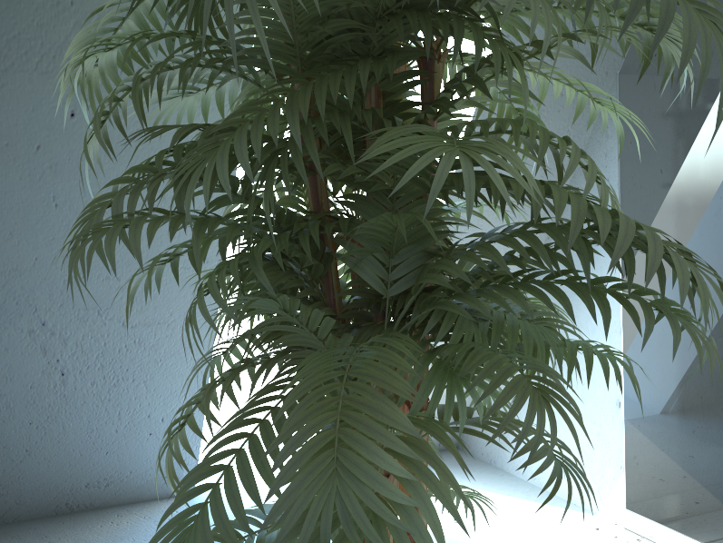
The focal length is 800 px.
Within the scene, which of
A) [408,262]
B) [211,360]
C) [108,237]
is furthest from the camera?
[211,360]

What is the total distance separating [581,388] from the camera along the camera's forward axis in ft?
8.51

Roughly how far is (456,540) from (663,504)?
0.60 metres

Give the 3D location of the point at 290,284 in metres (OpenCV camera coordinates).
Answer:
(-0.09, 0.02, 1.06)

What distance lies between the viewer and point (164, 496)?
9.44 ft

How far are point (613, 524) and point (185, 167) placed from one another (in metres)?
2.05

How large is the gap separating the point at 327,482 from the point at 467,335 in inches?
13.4

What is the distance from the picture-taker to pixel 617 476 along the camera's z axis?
2461 mm

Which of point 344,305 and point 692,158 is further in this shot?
point 692,158

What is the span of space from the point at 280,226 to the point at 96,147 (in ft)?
0.95

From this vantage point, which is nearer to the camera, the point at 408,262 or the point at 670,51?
the point at 408,262

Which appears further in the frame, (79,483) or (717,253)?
(79,483)

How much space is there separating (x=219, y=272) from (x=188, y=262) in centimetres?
130

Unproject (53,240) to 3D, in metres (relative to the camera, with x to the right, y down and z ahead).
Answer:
(-0.79, -0.08, 2.06)

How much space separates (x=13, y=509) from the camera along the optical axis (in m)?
2.66

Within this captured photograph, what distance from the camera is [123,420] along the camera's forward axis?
2.58m

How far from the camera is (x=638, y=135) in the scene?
7.53 ft

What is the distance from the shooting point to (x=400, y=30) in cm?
97

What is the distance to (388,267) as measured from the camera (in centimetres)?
106

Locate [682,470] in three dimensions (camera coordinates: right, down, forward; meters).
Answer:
(0.89, 0.55, 2.21)

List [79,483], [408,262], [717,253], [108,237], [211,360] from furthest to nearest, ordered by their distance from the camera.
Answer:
[79,483] > [717,253] > [211,360] > [408,262] > [108,237]

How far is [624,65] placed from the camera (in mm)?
2328

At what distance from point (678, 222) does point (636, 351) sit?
0.41m
